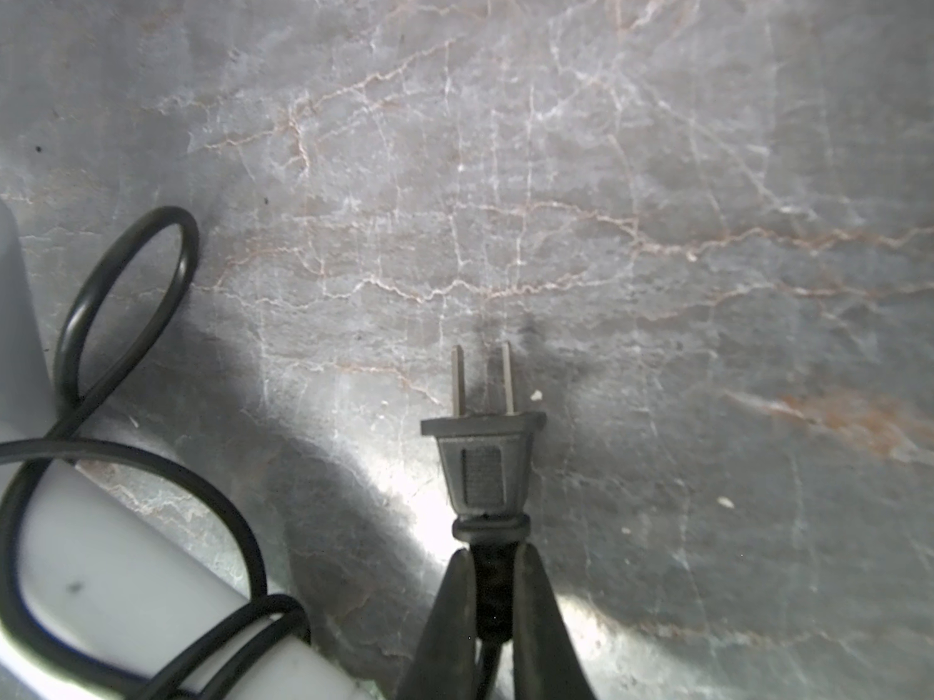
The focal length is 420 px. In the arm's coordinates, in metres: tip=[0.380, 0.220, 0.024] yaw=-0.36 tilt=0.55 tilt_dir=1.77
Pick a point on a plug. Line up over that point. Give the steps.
Plug: at (484, 461)
Going straight down, the gripper lands at: (496, 566)
Gap right in the image ≈ -0.002 m
Gap up in the image ≈ 0.024 m
Image right, in the arm's axes = (cos(yaw), sin(yaw)) = (cos(-0.36), sin(-0.36)) = (0.936, -0.352)
Image up, in the arm's axes = (-sin(yaw), cos(yaw)) = (0.352, 0.936)
Move = gap right × image right + gap up × image up = -0.002 × (0.936, -0.352) + 0.024 × (0.352, 0.936) = (0.007, 0.023) m
Goal = tip + move = (0.380, 0.220) + (0.007, 0.023) = (0.387, 0.243) m
Length of the move = √(0.007² + 0.023²) = 0.024 m
Lined up before the move (within 0.02 m)? 0.024 ≥ 0.02, so no
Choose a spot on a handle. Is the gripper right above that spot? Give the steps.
Handle: at (100, 578)
Going straight down, the gripper lands at: (496, 566)
Gap right in the image ≈ -0.090 m
Gap up in the image ≈ -0.005 m
Image right, in the arm's axes = (cos(yaw), sin(yaw)) = (cos(-0.36), sin(-0.36)) = (0.936, -0.352)
Image up, in the arm's axes = (-sin(yaw), cos(yaw)) = (0.352, 0.936)
Move = gap right × image right + gap up × image up = -0.090 × (0.936, -0.352) + (-0.005) × (0.352, 0.936) = (-0.086, 0.027) m
Goal = tip + move = (0.380, 0.220) + (-0.086, 0.027) = (0.294, 0.247) m
Length of the move = √((-0.086)² + 0.027²) = 0.090 m
Lined up (within 0.02 m)? 0.090 ≥ 0.02, so no
